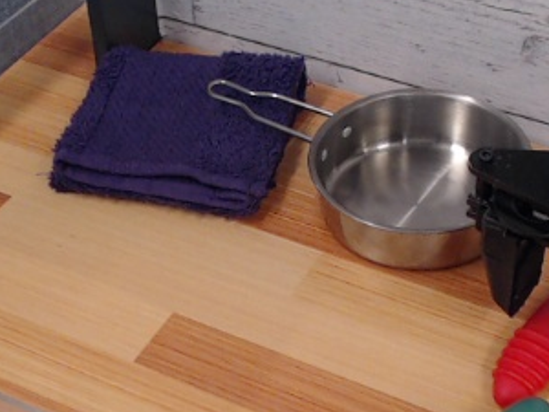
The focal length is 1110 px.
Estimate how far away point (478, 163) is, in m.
0.40
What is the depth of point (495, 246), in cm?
40.8
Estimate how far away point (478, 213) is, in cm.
41.5
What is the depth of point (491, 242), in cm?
40.7
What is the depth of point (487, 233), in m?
0.41
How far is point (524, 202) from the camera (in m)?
0.40
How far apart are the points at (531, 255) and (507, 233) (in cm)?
2.9
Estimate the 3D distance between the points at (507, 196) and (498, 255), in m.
0.02
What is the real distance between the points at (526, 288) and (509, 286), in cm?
1.7
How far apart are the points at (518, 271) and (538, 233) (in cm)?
1.9
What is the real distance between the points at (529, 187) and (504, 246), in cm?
2.7
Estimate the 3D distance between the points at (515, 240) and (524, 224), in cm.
0.7
